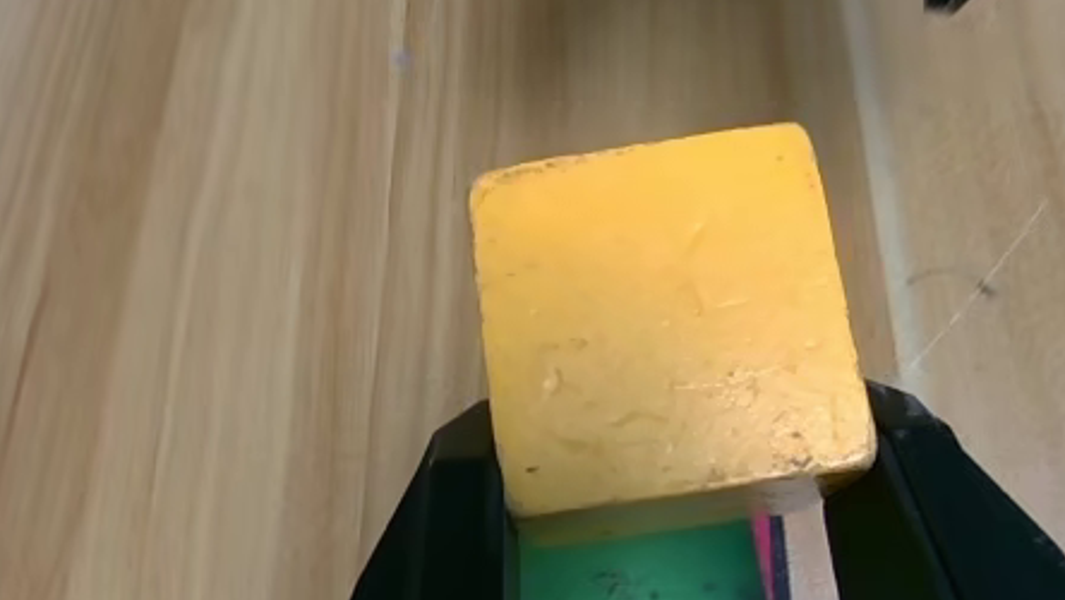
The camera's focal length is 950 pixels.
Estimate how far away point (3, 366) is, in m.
0.274
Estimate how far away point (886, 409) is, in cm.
10.8
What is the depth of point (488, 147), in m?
0.283
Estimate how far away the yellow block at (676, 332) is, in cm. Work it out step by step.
True span ~ 4.1 cm
Opposite edges: (487, 364), (845, 305)
Span in pixels = sqrt((845 - 487)**2 + (364 - 305)**2) = 363 px
Distance from the camera = focal length * true span / span in pixels = 950 * 4.1 / 363 = 10.7 cm
